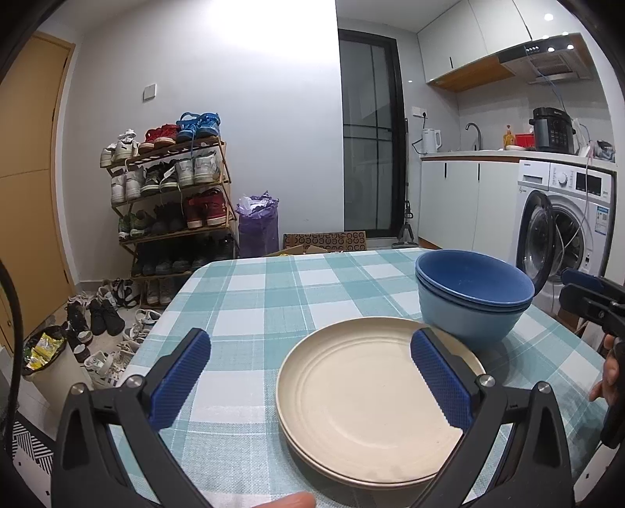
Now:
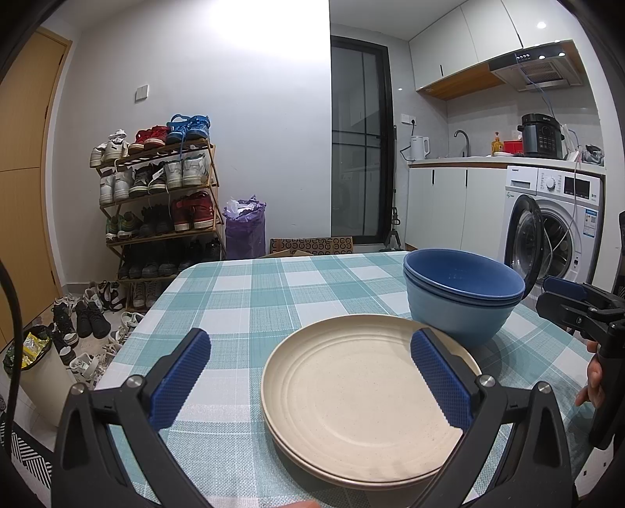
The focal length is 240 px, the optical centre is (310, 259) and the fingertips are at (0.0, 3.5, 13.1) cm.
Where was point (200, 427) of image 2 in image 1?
[217, 427]
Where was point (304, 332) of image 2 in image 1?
[318, 335]
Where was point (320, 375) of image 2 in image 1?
[332, 377]
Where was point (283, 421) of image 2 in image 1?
[296, 422]
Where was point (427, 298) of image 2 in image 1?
[437, 303]
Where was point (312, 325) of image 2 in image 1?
[326, 328]
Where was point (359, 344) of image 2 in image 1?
[371, 347]
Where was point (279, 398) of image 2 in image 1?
[293, 400]
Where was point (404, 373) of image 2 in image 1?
[412, 376]
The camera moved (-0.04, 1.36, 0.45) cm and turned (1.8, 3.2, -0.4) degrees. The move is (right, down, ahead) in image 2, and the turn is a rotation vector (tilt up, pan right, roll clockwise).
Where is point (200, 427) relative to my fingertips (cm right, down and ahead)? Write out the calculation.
Same point in image 1: (217, 427)
Lens distortion: significant, but it mostly cancels in the depth
Corrected for the turn = (217, 427) rotated by (-1.8, -3.2, 0.4) degrees = (198, 442)
Parallax in y = 442 − 427 = 15 px
Pixels from centre = 442 − 259 = 183 px
Depth = (focal length × move down − pixels from centre × move ahead) ÷ parallax = (240 × 1.36 − 183 × 0.45) ÷ 15 = (326.4 − 82.35) ÷ 15 = 244.05 ÷ 15 = 16.3 cm
Right of the camera ≈ -10.1 cm
Down from the camera ≈ 15.4 cm
Offset = (right, down, depth) − fingertips = (-10.1, 15.4, 16.3) − (0.0, 3.5, 13.1) = (-10.1, 11.9, 3.2) cm
If I closed now, would that point be between the fingertips? no
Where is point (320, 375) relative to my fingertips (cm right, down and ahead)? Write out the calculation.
Same point in image 1: (332, 377)
Lens distortion: too large to triangulate
Depth ≈ 21.2 cm
Right of the camera ≈ 0.9 cm
Down from the camera ≈ 11.1 cm
Offset = (right, down, depth) − fingertips = (0.9, 11.1, 21.2) − (0.0, 3.5, 13.1) = (0.9, 7.6, 8.1) cm
If I closed now, would that point be between the fingertips? no
